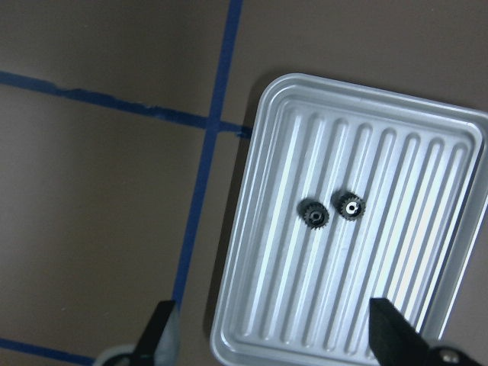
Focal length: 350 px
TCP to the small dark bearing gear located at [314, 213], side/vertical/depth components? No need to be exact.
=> 4 cm right; 2 cm up; 13 cm forward
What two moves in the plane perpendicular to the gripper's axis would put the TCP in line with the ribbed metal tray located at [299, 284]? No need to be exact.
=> 3 cm right; 5 cm down
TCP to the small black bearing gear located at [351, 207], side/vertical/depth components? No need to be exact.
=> 8 cm right; 2 cm up; 14 cm forward
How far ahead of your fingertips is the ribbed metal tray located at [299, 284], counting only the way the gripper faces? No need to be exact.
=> 15 cm
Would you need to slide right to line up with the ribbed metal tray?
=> yes
